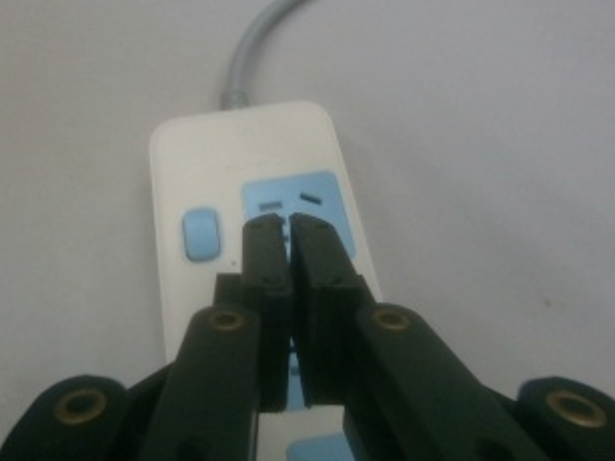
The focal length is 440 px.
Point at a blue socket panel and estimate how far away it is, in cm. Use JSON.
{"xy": [303, 195], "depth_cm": 15.2}
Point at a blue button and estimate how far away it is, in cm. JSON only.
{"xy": [203, 231], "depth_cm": 14.5}
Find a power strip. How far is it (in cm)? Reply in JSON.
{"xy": [253, 151], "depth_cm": 15.9}
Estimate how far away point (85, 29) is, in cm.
21.7
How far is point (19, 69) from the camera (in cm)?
20.8
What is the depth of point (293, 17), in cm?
21.9
